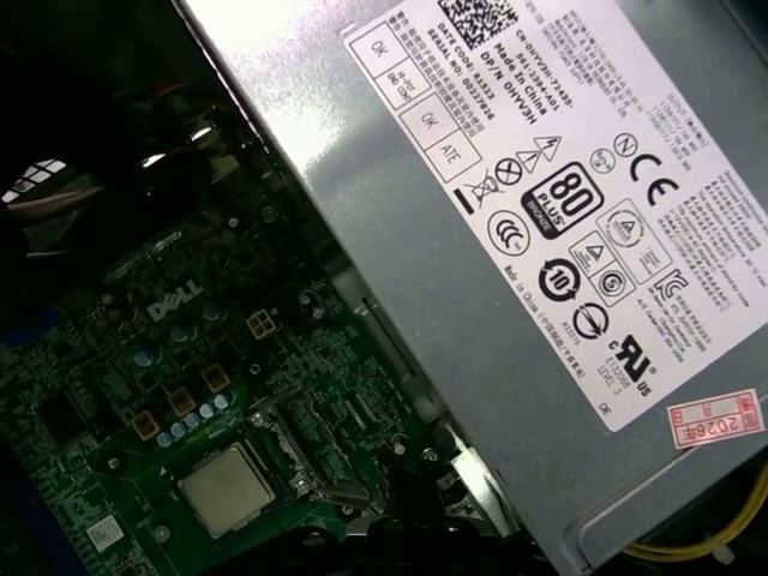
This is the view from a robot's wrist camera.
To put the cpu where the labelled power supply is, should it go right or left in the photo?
right
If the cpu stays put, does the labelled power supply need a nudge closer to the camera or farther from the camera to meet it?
farther
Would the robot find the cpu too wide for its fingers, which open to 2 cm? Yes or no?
yes
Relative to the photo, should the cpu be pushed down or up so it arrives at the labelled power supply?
up
